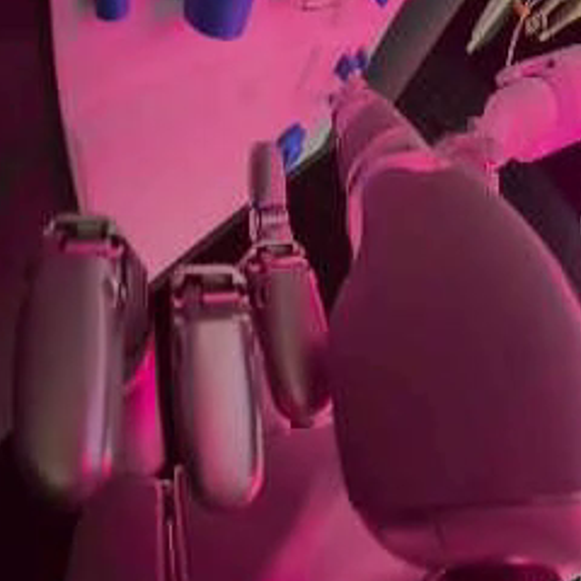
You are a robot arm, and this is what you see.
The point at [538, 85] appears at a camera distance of 30.8 cm.
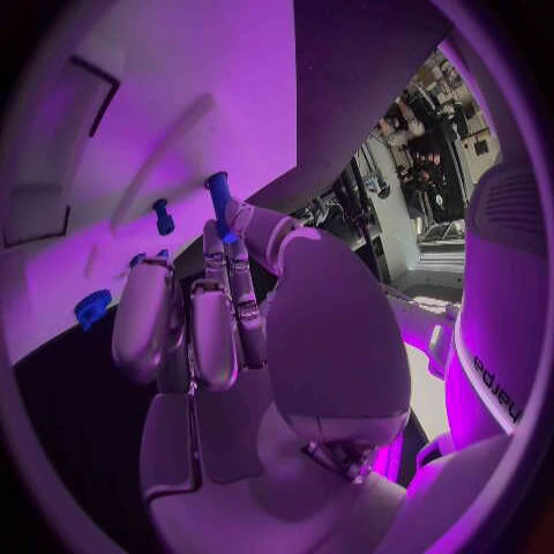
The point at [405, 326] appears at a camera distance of 32.3 cm.
